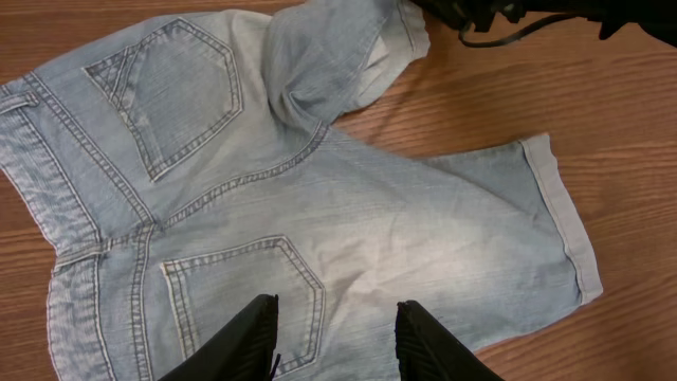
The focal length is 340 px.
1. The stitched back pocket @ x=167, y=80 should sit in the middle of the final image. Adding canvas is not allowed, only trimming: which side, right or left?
right
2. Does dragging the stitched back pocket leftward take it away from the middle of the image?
yes
